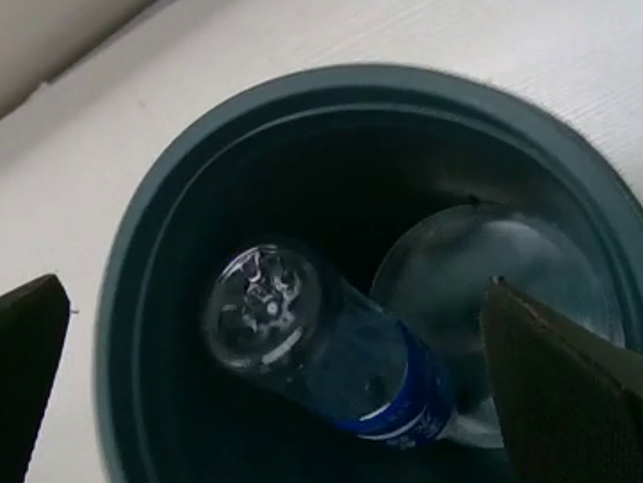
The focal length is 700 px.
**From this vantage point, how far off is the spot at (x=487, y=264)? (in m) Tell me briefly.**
0.468 meters or so.

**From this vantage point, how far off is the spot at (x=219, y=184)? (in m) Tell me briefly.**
0.312 meters or so.

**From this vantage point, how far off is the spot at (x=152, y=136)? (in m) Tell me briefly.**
0.593 meters or so.

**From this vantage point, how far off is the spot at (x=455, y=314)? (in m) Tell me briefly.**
0.475 meters or so.

